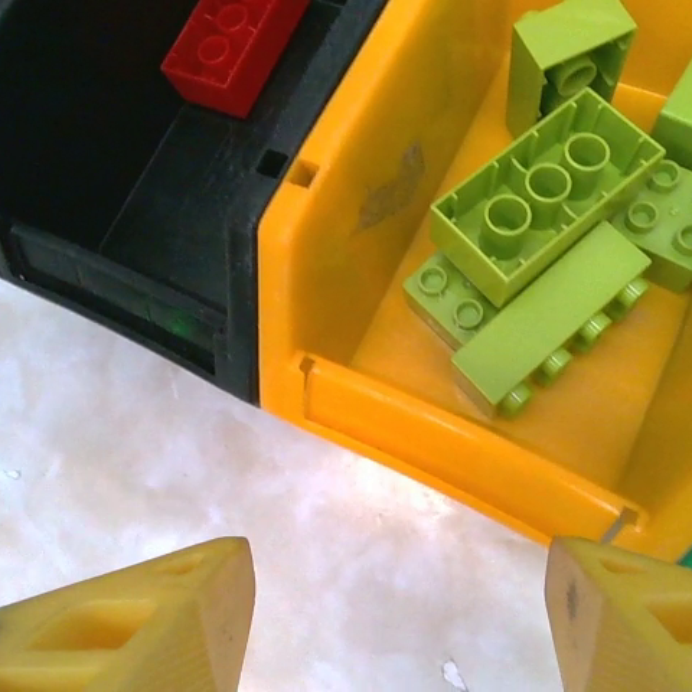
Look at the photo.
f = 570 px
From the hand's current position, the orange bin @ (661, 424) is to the right.
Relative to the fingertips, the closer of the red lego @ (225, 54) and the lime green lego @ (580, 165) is the lime green lego.
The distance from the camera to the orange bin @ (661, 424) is 16.2 centimetres.
